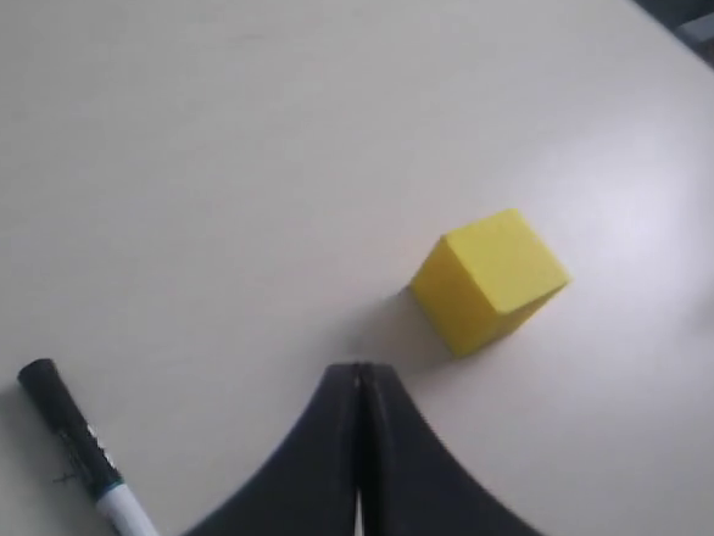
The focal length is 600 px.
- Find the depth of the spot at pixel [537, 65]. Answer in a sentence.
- It's 551 millimeters away.
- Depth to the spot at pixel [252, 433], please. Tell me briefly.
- Maybe 314 millimeters.
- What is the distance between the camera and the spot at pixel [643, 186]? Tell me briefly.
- Looks like 494 millimeters.
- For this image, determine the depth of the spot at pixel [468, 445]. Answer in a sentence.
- I'd estimate 340 millimeters.
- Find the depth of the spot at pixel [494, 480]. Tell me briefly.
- Somewhere near 333 millimeters.
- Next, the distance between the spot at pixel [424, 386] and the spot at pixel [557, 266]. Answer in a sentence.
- They're about 103 millimeters apart.
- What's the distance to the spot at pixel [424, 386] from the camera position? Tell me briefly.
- Close to 351 millimeters.
